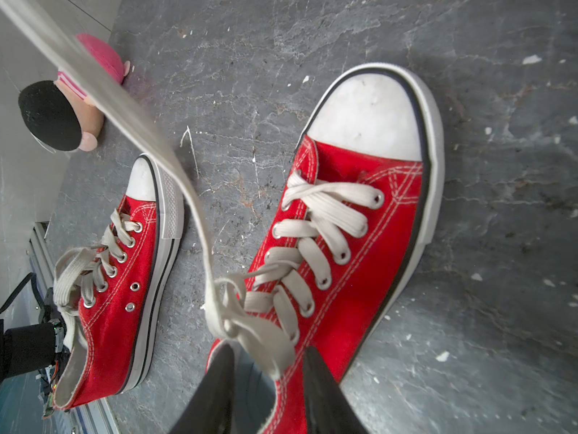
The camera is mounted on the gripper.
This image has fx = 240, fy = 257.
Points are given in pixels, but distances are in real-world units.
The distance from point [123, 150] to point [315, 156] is 34.9 cm.
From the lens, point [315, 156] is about 14.5 cm away.
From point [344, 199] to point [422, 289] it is 7.4 cm.
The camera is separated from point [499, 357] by 13.3 cm.
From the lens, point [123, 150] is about 35.7 cm away.
